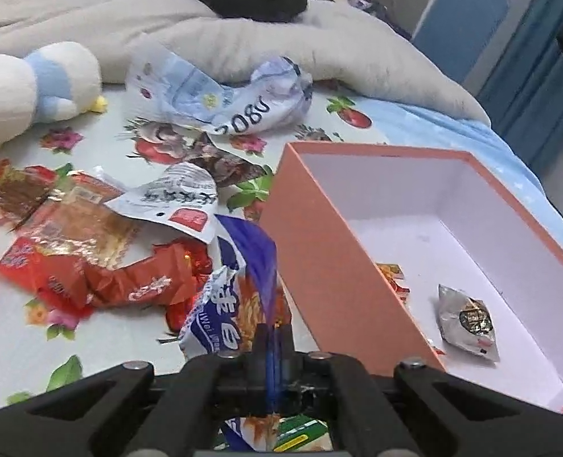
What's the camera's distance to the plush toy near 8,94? ~37.8cm.
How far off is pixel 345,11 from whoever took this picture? ~113.9cm.
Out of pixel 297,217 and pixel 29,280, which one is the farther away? Pixel 297,217.
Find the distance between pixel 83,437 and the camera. ~6.0cm.
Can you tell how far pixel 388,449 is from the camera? ~6.1cm.
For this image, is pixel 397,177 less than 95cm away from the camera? Yes.
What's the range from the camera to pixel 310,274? ~39.3cm.
